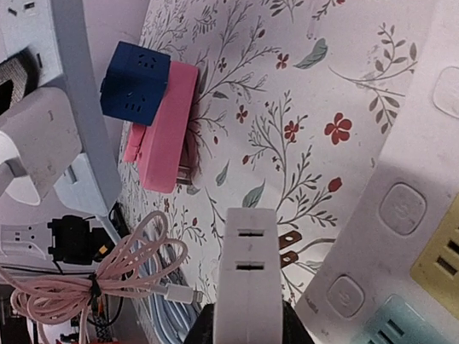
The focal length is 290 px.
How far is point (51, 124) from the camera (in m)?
0.112
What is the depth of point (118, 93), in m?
0.252
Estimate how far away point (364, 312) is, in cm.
9.2
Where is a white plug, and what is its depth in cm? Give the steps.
Position in the image: (248, 261)
Endpoints: (217, 289), (281, 289)
Size in pixels = 281 − 217 = 64 px
Actual size ≈ 1.7 cm
Depth = focal length × actual size / size in pixels = 290 × 1.7 / 64 = 7.7 cm
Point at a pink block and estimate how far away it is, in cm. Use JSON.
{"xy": [169, 125], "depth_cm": 26.9}
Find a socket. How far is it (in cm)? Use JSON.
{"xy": [412, 117], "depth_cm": 8.4}
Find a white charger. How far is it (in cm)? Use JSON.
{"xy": [32, 139], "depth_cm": 10.1}
